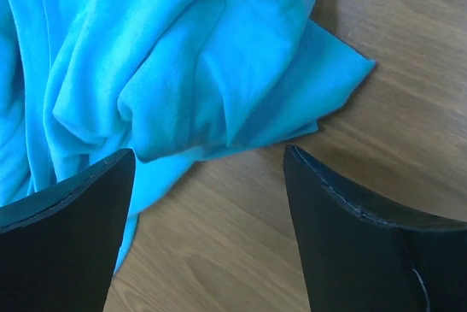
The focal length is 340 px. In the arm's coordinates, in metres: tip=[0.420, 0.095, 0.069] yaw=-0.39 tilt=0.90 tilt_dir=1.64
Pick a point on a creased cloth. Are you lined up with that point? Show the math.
Creased cloth: at (147, 28)
Where the gripper would land if it went straight down: (215, 152)
Offset right in the picture: about -0.012 m
Offset up in the picture: about 0.053 m
Picture right, in the arm's axes = (cos(yaw), sin(yaw)) = (cos(-0.39), sin(-0.39)) = (0.925, -0.380)
Picture up, in the arm's axes = (-sin(yaw), cos(yaw)) = (0.380, 0.925)
Move = offset right * picture right + offset up * picture up = -0.012 * (0.925, -0.380) + 0.053 * (0.380, 0.925) = (0.009, 0.054) m
Target = tip + move = (0.420, 0.095) + (0.009, 0.054) = (0.429, 0.149) m
Length of the move = sqrt(0.009^2 + 0.054^2) = 0.055 m
Lined up (within 0.02 m)? 0.055 >= 0.02, so no
